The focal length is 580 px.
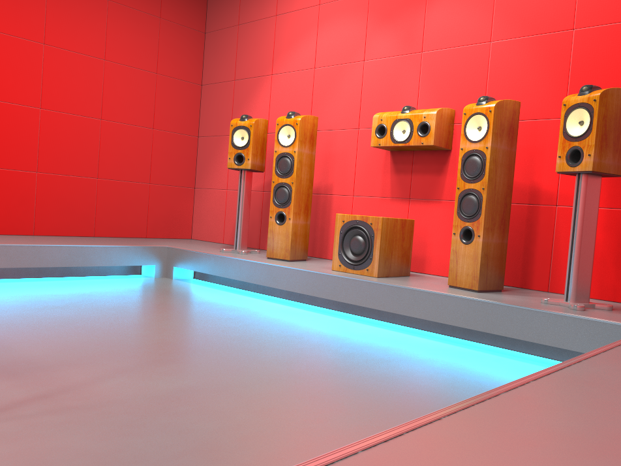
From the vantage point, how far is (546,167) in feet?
11.0

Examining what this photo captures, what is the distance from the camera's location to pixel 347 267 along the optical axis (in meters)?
3.56

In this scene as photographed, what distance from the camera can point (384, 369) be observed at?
231cm

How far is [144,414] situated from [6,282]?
262 cm

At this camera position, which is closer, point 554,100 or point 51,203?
point 554,100

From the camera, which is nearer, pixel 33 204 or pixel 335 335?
pixel 335 335

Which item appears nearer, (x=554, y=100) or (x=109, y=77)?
(x=554, y=100)

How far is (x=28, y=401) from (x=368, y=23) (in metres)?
3.52

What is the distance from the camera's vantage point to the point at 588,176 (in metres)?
2.73

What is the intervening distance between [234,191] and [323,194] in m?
1.08

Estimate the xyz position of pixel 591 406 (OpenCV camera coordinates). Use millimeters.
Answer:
(580, 359, 1183)

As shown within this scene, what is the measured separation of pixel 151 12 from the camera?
5204 mm

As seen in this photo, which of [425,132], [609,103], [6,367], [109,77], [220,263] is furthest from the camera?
[109,77]

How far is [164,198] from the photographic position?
215 inches

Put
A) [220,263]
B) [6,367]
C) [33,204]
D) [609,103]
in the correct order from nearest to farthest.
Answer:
[6,367]
[609,103]
[220,263]
[33,204]

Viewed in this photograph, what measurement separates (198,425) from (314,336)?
1292 millimetres

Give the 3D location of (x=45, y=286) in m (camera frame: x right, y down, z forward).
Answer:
(-1.71, 0.34, 3.74)

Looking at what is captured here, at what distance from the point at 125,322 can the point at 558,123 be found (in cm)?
261

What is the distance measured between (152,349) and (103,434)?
0.89 m

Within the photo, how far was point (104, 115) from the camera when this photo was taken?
195 inches

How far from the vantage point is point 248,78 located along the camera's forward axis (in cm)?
518

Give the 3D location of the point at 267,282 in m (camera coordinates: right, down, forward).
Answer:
(-0.28, 0.33, 3.79)

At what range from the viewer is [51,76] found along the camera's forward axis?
15.2 feet
